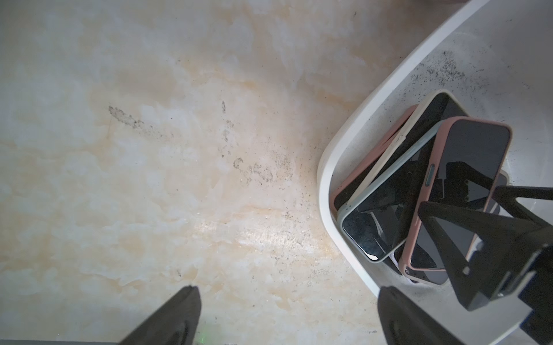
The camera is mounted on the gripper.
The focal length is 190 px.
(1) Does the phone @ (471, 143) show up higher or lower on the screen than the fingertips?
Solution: Higher.
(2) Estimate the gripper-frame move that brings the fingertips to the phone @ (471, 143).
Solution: Right 7.1 inches; up 1.4 inches; forward 4.6 inches.
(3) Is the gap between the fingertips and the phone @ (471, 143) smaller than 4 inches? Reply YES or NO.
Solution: NO.
